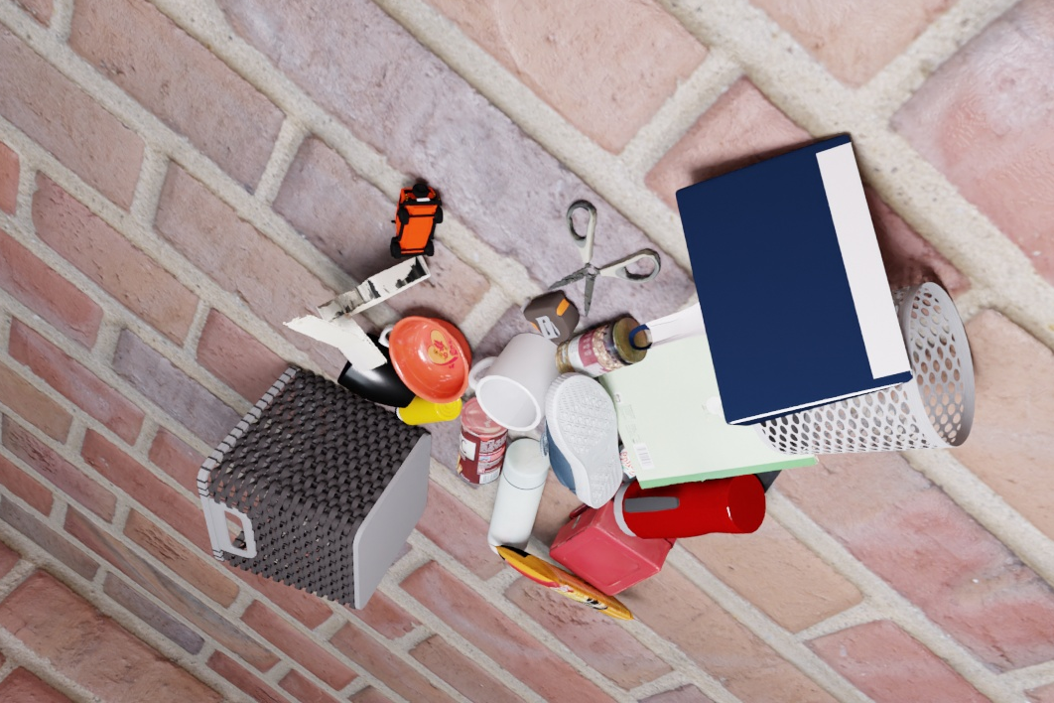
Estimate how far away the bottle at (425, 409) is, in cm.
131.8
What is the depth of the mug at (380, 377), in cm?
128.4
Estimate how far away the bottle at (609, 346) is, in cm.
110.1
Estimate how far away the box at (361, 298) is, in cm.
113.8
